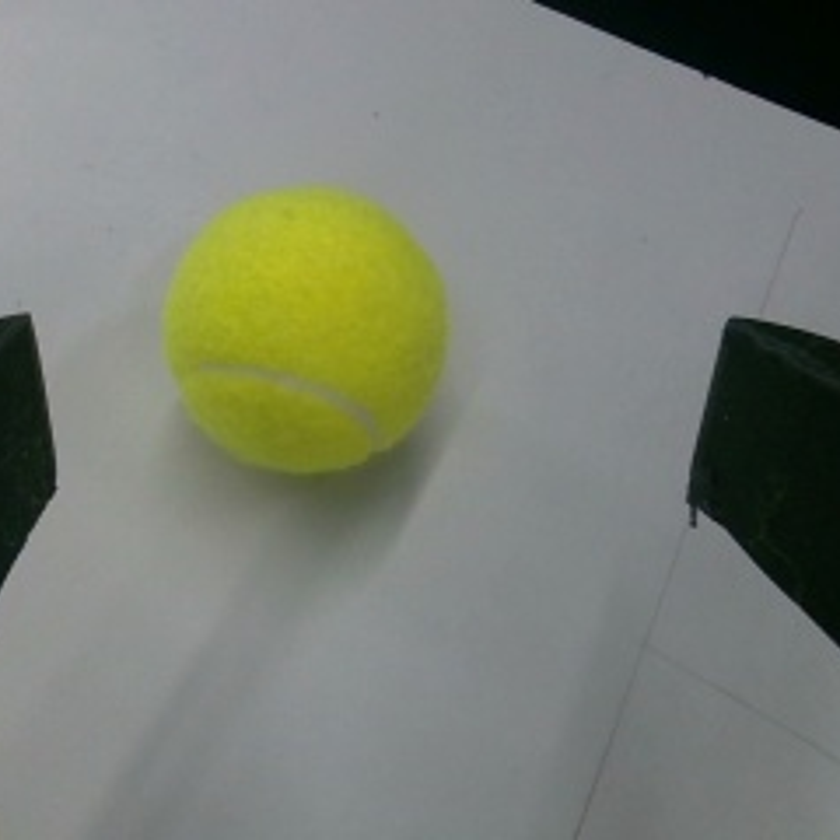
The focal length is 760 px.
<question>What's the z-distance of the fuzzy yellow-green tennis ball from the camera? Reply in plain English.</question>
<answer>The camera sees the fuzzy yellow-green tennis ball at a depth of 15.1 cm.</answer>
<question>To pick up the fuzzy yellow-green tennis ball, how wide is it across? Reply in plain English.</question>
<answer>Measured across, the fuzzy yellow-green tennis ball comes to 6.2 cm.</answer>
